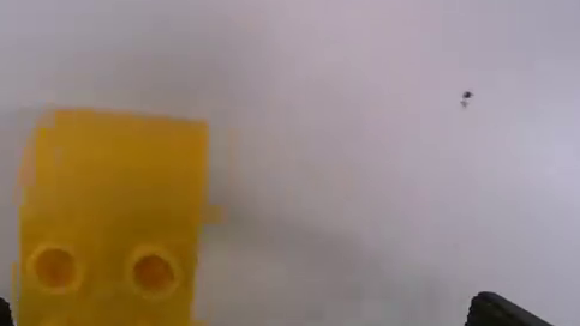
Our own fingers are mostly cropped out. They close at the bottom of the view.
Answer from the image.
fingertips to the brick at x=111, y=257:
3 cm
